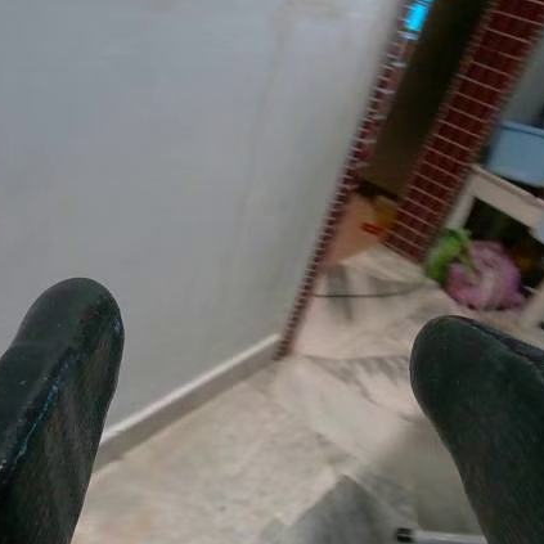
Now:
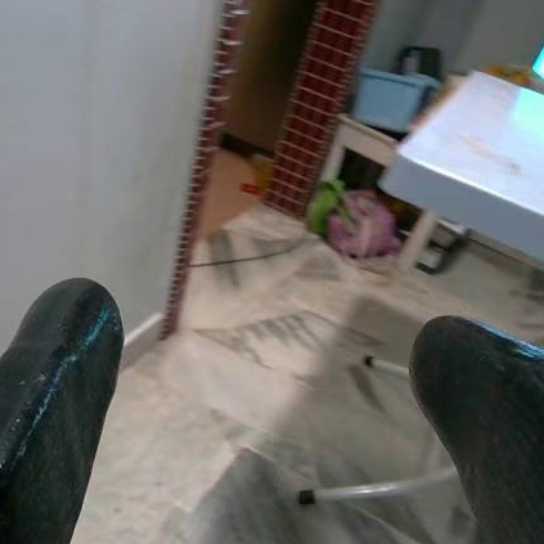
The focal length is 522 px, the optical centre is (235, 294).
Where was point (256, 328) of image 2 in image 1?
[366, 363]
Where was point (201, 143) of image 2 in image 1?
[344, 180]
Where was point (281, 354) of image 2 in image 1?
[389, 392]
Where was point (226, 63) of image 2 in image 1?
[378, 110]
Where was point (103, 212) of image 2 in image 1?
[250, 233]
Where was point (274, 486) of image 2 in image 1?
[372, 518]
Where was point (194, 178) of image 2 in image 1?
[332, 211]
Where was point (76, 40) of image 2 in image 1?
[258, 82]
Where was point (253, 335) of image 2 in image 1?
[363, 369]
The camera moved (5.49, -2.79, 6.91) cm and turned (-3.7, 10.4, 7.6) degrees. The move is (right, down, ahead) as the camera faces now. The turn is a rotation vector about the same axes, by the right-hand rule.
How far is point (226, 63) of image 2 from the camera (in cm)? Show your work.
In image 1: (378, 110)
Lens distortion: small
With the camera's turn undone = (378, 110) rotated by (3.7, -10.4, -7.6) degrees = (255, 66)
Disparity in x = 255 − 226 = 29 px
Pixels from centre = 255 − 235 = 20 px
Depth = (focal length × move right − pixels from centre × move ahead) ÷ disparity = (522 × 5.49 − 20 × 6.91) ÷ 29 = (2865.78 − 138.2) ÷ 29 = 2727.58 ÷ 29 = 94.1 cm
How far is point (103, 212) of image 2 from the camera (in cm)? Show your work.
In image 1: (250, 233)
Lens distortion: small
With the camera's turn undone = (250, 233) rotated by (3.7, -10.4, -7.6) degrees = (144, 202)
Disparity in x = 144 − 103 = 41 px
Pixels from centre = 144 − 235 = -91 px
Depth = (focal length × move right − pixels from centre × move ahead) ÷ disparity = (522 × 5.49 − (-91) × 6.91) ÷ 41 = (2865.78 − (-628.81)) ÷ 41 = 3494.59 ÷ 41 = 85.2 cm
